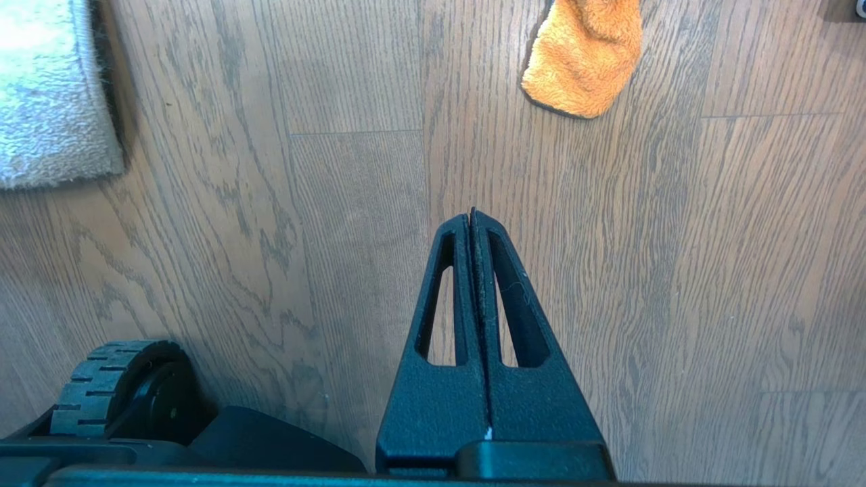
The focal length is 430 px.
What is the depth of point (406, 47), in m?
0.38
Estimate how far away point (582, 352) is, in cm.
48.7
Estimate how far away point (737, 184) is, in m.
0.42
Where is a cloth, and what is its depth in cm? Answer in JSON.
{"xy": [584, 55], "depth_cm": 34.8}
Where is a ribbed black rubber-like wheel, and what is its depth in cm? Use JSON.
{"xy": [100, 387], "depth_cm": 38.6}
